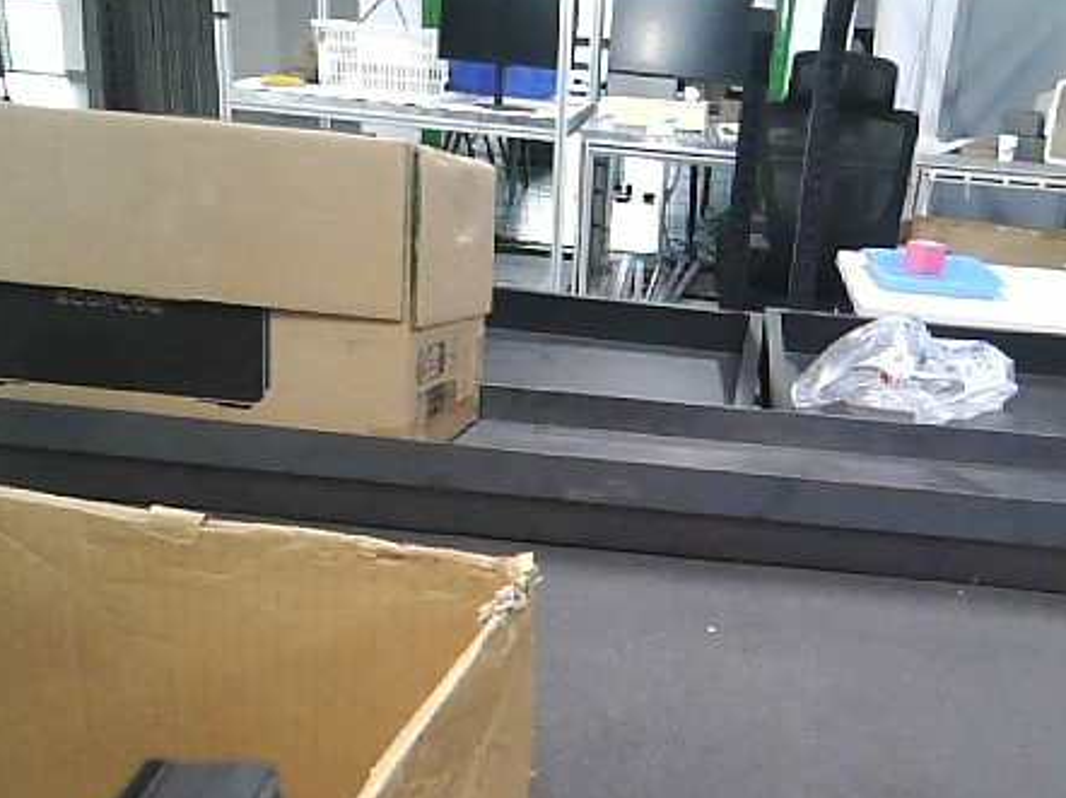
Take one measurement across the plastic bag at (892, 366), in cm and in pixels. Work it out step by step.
Physical size ≈ 26.8 cm
Opposite edges: (819, 358), (1014, 380)
Apparent size = √((1014 - 819)² + (380 - 358)²) = 196 px
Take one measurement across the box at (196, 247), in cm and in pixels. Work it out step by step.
Physical size ≈ 22.6 cm
Opposite edges: (180, 413), (209, 122)
Apparent size = √((209 - 180)² + (413 - 122)²) = 292 px
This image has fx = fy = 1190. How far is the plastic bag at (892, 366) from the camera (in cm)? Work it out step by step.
Distance from the camera = focal length × physical size / apparent size = 1190 × 26.8 / 196 = 162.7 cm
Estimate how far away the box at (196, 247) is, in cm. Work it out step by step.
Distance from the camera = focal length × physical size / apparent size = 1190 × 22.6 / 292 = 92.1 cm
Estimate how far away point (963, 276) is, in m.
2.358
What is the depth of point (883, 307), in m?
2.111
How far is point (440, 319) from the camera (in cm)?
98.3
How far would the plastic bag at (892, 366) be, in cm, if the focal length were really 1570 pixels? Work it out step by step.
Distance from the camera = focal length × physical size / apparent size = 1570 × 26.8 / 196 = 214.7 cm
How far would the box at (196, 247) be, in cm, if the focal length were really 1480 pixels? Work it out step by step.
Distance from the camera = focal length × physical size / apparent size = 1480 × 22.6 / 292 = 114.5 cm
